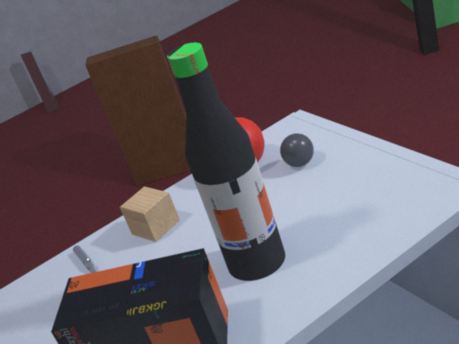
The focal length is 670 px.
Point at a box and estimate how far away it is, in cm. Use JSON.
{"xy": [145, 304], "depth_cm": 54.0}
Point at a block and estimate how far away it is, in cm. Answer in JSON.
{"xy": [150, 213], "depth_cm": 73.2}
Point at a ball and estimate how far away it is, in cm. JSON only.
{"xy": [296, 150], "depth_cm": 76.7}
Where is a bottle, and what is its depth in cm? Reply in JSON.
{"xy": [226, 172], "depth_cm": 58.1}
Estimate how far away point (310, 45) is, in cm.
357.2
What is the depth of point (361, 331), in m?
0.85
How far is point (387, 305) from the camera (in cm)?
87.6
